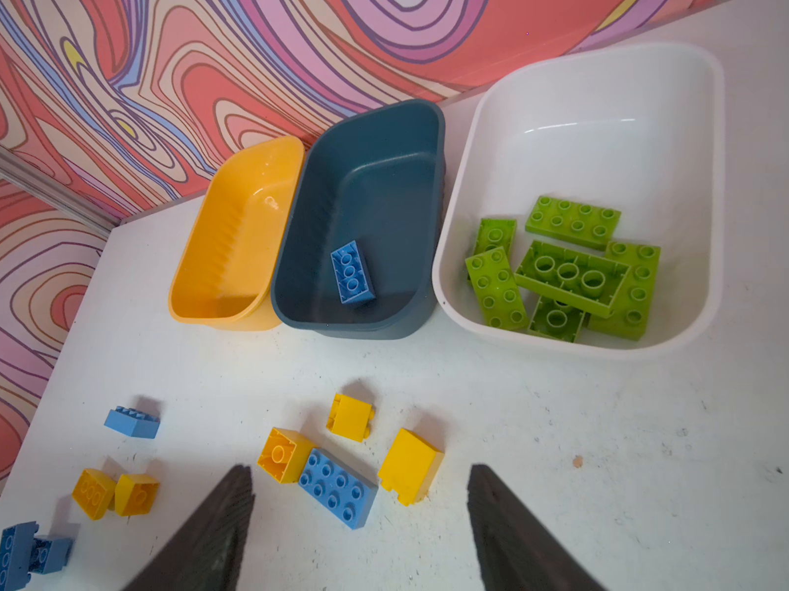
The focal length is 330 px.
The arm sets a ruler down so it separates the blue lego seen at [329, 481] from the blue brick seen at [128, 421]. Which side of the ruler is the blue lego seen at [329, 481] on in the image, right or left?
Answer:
right
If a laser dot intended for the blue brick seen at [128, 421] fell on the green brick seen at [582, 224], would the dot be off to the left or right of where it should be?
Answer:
right
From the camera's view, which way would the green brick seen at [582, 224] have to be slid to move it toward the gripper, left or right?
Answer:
left
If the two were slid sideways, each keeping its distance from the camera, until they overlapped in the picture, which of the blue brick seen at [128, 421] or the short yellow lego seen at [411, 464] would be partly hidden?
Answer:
the blue brick
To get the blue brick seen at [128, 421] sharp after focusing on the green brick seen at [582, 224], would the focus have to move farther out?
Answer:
yes
